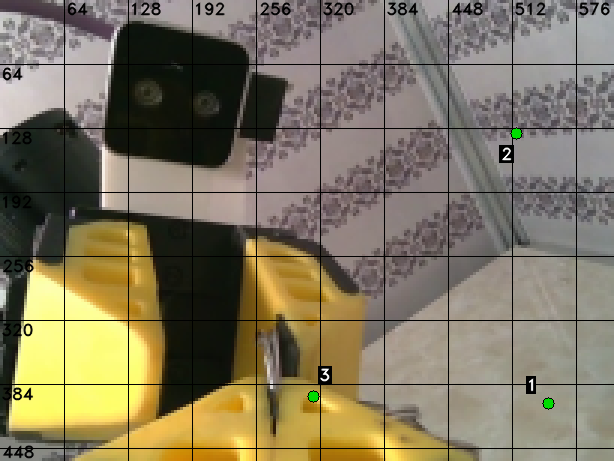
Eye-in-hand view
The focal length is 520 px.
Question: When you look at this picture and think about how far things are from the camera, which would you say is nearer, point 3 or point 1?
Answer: point 3

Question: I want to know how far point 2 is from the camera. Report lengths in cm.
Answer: 75.7cm

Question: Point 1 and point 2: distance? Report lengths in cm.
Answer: 38.8cm

